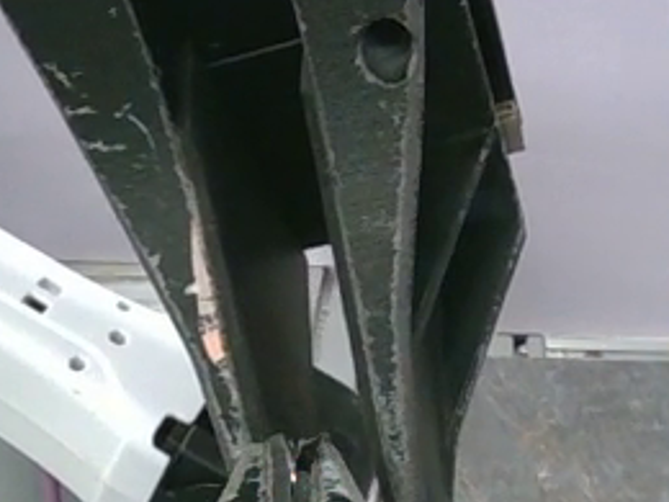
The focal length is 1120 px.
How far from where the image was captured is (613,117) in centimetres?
63.6

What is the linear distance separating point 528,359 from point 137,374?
0.31 meters

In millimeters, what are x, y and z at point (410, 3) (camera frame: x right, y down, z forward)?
(10, -34, 158)

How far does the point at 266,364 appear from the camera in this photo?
174 millimetres

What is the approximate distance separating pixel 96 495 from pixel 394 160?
245mm

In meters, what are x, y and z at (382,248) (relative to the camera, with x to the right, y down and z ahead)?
(0.007, 0.000, 0.163)

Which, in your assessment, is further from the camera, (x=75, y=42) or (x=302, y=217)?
(x=302, y=217)

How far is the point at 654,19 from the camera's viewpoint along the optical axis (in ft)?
1.99

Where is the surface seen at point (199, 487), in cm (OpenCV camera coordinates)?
(-4.3, 7.6, 35.1)

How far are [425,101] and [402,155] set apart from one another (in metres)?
0.03

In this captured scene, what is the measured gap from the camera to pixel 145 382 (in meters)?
0.37

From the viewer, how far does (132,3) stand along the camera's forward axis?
6.39 inches

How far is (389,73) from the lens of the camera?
0.530ft

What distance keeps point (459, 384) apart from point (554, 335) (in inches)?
21.12

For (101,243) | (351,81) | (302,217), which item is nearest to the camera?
(351,81)

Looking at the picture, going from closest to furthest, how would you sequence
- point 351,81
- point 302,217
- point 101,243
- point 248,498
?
point 248,498, point 351,81, point 302,217, point 101,243

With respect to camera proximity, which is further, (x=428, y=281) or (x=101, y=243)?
(x=101, y=243)

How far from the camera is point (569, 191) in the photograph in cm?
66.3

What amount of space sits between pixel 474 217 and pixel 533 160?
0.46 metres

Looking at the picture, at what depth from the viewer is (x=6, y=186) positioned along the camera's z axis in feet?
2.31

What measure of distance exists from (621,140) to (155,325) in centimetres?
35.1

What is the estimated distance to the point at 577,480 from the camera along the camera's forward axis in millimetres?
542

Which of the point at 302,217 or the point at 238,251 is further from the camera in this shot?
the point at 302,217
